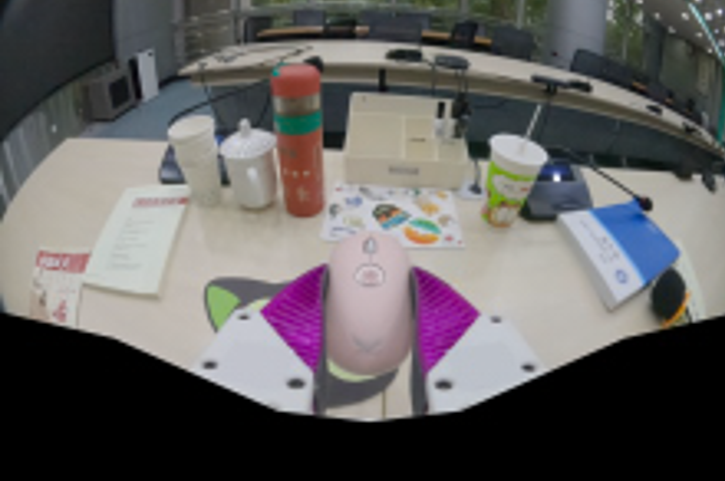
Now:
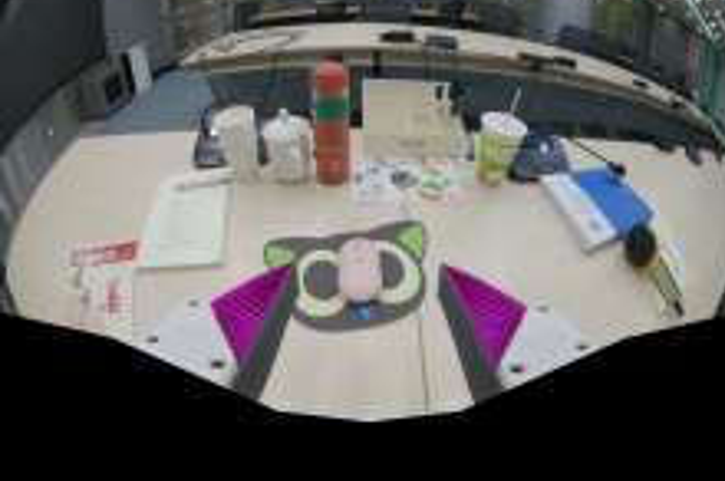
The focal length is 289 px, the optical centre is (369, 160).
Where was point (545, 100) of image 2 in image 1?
[558, 127]
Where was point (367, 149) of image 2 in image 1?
[349, 175]
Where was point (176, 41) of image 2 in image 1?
[187, 50]
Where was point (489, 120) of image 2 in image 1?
[500, 144]
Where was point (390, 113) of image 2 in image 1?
[380, 133]
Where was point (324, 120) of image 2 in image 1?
[289, 136]
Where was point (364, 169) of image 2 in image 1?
[342, 199]
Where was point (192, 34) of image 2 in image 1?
[205, 44]
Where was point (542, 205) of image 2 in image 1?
[560, 251]
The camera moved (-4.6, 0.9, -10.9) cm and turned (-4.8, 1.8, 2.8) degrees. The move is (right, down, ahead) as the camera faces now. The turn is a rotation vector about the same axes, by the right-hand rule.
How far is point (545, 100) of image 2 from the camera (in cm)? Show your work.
Same point in image 1: (558, 127)
Lens distortion: too large to triangulate
Depth: about 197.8 cm
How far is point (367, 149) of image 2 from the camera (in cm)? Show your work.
Same point in image 1: (349, 175)
Lens distortion: small
Corrected for the turn = (349, 175) rotated by (4.8, -1.8, -2.8) degrees = (340, 152)
Parallax in x = 340 - 367 = -27 px
Pixels from centre = 340 - 369 = -29 px
Depth = (focal length * move right - pixels from centre * move ahead) / parallax = (289 * (-4.6) - (-29) * (-10.9)) / (-27) = (-1329.4 - 316.1) / (-27) = -1645.5 / (-27) = 60.9 cm
